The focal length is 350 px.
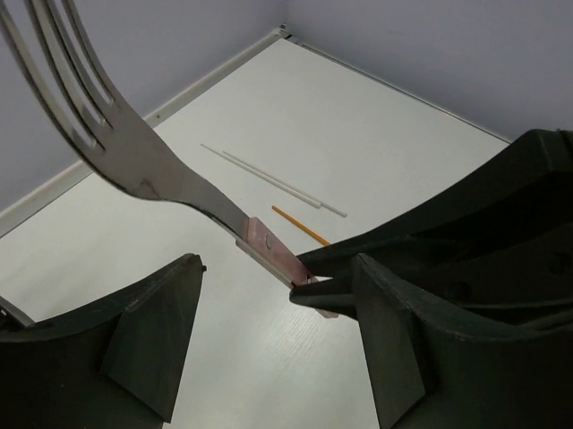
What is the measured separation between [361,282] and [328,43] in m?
0.809

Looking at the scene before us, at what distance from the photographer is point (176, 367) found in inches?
4.54

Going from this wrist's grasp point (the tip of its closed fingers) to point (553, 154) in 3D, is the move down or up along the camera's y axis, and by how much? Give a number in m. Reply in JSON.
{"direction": "up", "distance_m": 0.037}

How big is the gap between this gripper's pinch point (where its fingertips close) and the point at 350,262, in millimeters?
37

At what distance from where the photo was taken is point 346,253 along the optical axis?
16.3 centimetres

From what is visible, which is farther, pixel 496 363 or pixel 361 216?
pixel 361 216

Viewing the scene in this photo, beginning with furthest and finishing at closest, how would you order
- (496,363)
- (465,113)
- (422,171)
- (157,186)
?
(465,113)
(422,171)
(157,186)
(496,363)

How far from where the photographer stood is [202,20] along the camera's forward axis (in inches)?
24.58

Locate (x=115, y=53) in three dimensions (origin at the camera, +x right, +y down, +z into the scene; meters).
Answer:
(-0.260, -0.250, 0.521)

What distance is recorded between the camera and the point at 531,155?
11.6 cm

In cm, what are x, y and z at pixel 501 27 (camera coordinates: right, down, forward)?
(36.5, -33.0, 59.4)

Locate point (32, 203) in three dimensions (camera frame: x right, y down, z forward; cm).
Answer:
(-38.1, -2.4, 51.5)

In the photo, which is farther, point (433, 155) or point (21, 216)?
point (433, 155)

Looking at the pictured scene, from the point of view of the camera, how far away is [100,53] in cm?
50.1

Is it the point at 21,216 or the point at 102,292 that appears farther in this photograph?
the point at 21,216

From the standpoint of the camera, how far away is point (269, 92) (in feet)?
2.248

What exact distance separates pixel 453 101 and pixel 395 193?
310 mm

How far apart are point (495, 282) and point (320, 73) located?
69.6cm

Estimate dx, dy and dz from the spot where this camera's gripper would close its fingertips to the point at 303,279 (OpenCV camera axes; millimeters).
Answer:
(13, 13, 20)

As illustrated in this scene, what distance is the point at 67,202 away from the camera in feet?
1.683

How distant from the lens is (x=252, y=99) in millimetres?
670

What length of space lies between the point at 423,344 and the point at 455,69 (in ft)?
2.480

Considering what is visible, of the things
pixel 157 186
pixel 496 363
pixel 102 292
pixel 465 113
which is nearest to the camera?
pixel 496 363

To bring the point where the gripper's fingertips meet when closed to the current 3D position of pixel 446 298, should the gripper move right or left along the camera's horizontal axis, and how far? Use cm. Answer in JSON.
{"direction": "right", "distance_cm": 6.4}

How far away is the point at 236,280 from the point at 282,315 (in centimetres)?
7.7

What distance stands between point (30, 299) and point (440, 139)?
68.9 centimetres

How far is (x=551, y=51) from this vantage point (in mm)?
577
